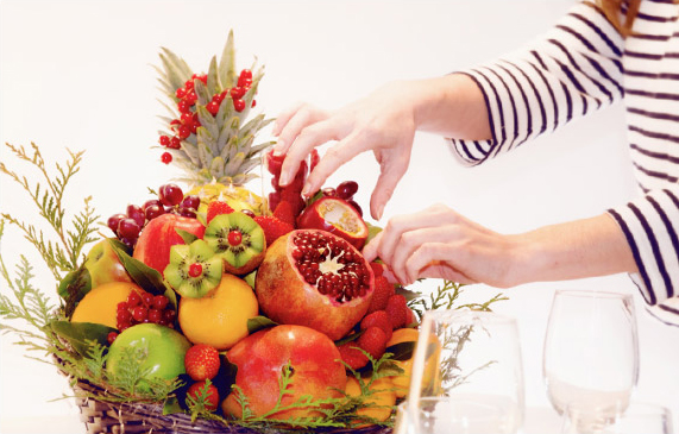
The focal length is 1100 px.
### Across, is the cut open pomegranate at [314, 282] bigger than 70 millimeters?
yep

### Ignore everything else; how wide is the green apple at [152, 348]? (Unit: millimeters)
70 millimeters

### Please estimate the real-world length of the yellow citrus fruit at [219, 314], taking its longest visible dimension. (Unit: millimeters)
75 millimeters

